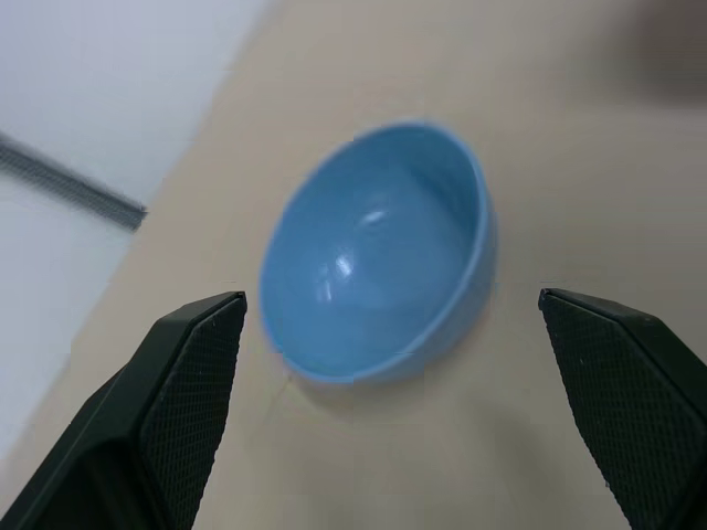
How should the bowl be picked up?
Gently, by pinching its rim
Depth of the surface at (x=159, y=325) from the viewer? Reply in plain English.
Somewhere near 7.6 cm.
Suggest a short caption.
Blue bowl between gripper fingers
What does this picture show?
An empty, shiny blue bowl sits on a beige surface, with two dark, textured gripper fingers reaching in from the lower corners.
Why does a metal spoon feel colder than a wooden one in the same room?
Metal conducts heat away from your hand faster than wood does.
